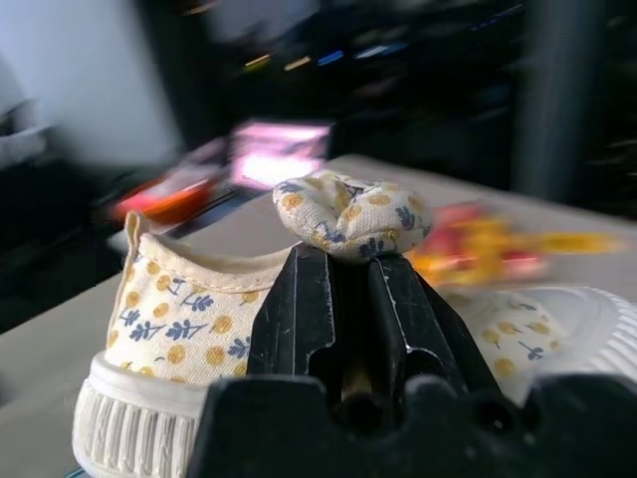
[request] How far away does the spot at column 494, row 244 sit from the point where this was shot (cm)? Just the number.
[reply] 40.1
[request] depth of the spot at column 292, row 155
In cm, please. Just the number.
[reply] 96.6
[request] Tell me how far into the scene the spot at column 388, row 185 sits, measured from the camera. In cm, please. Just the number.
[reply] 8.9
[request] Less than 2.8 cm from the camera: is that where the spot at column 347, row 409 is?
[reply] Nope.
